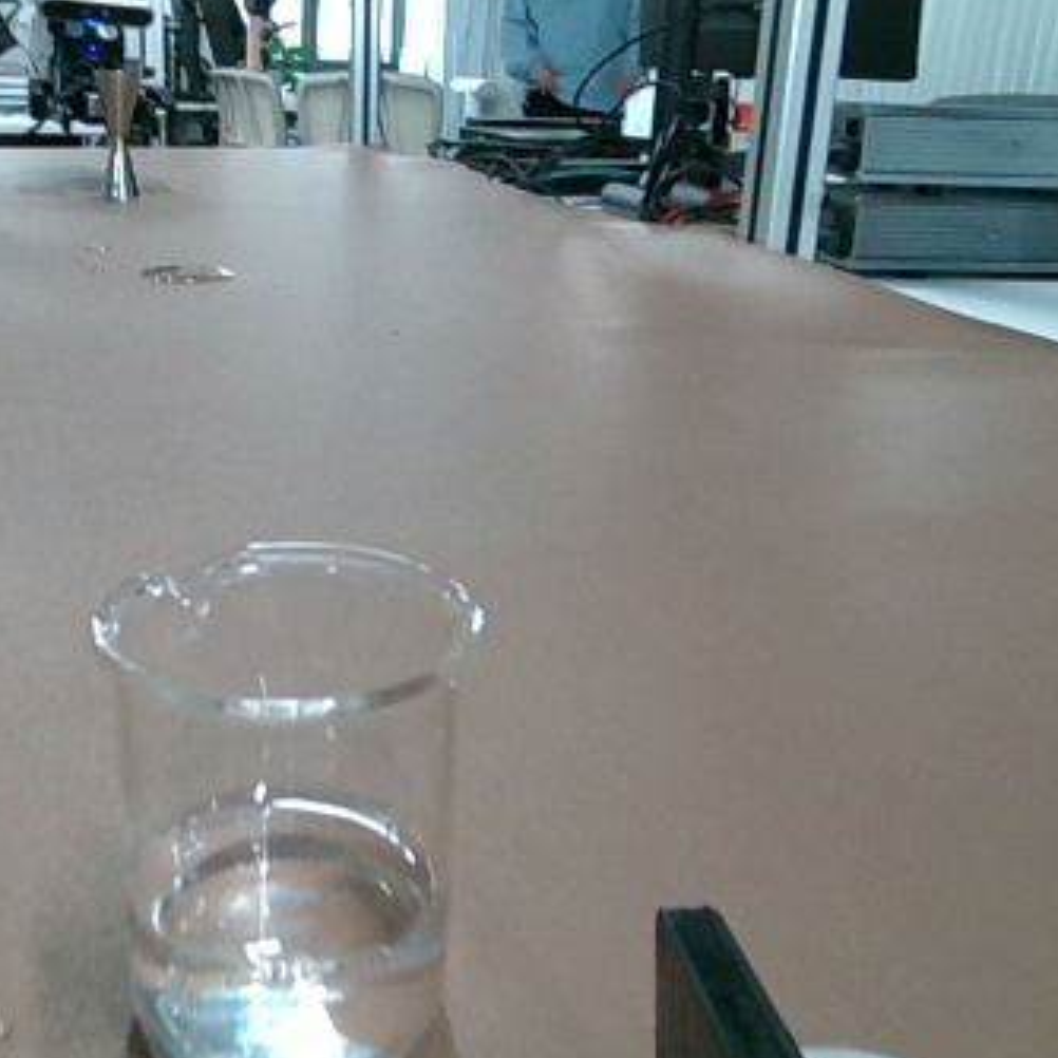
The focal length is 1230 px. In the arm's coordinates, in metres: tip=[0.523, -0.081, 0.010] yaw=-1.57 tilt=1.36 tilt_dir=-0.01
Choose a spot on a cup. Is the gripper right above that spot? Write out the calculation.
Cup: at (286, 673)
Where the gripper would land: (300, 926)
Gap right in the image ≈ -0.004 m
Gap up in the image ≈ 0.023 m
Image right, in the arm's axes = (cos(yaw), sin(yaw)) = (cos(-1.57), sin(-1.57)) = (0.001, -1.000)
Image up, in the arm's axes = (-sin(yaw), cos(yaw)) = (1.000, 0.001)
Move = gap right × image right + gap up × image up = -0.004 × (0.001, -1.000) + 0.023 × (1.000, 0.001) = (0.023, 0.004) m
Target = tip + move = (0.523, -0.081) + (0.023, 0.004) = (0.546, -0.077) m
Length of the move = √(0.023² + 0.004²) = 0.023 m
Lined up (within 0.02 m)? 0.023 ≥ 0.02, so no
